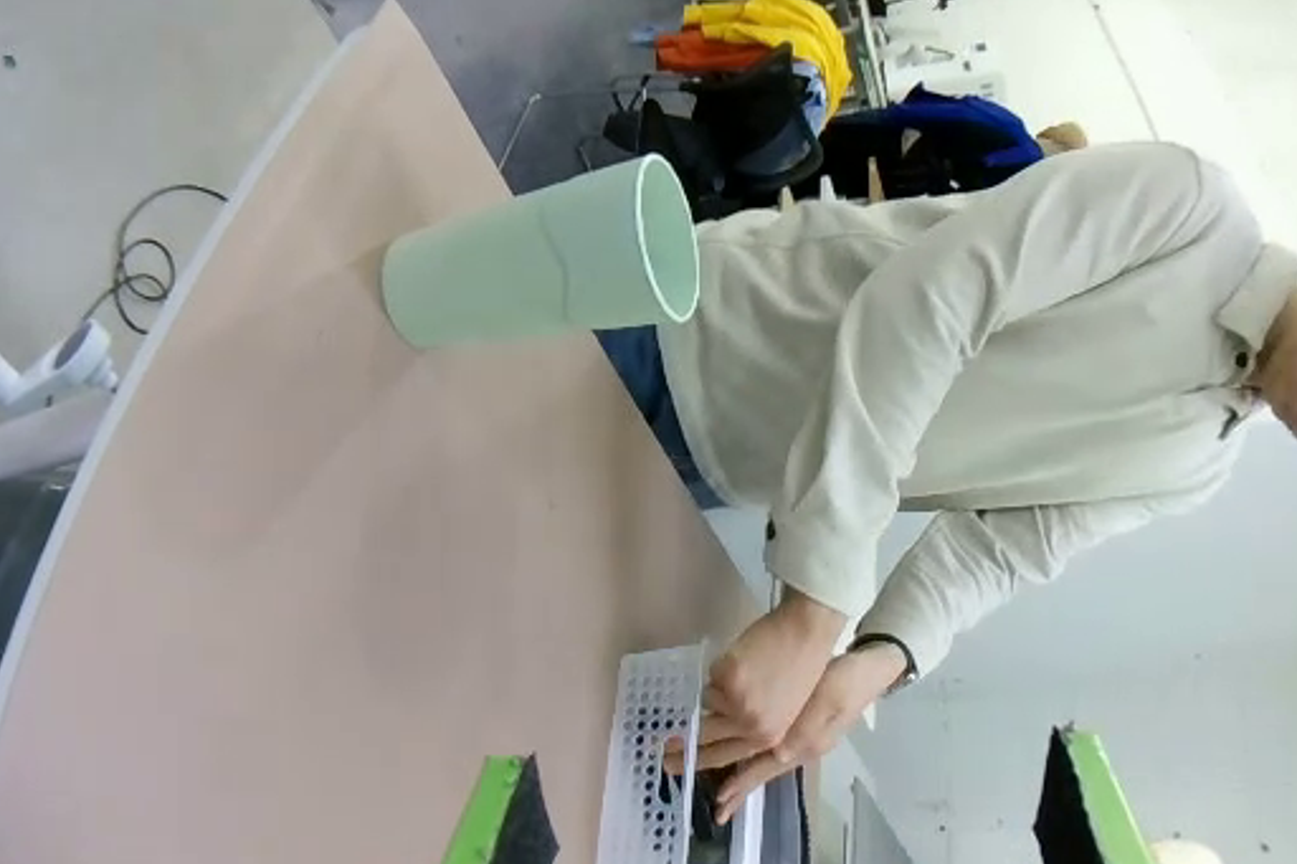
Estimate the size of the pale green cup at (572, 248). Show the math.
Real span ≈ 17.3 cm
Endpoints: (383, 269), (695, 235)
Apparent span = √((695 - 383)² + (269 - 235)²) = 314 px
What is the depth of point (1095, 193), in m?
0.710
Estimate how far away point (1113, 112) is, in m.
3.994
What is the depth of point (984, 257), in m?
0.708
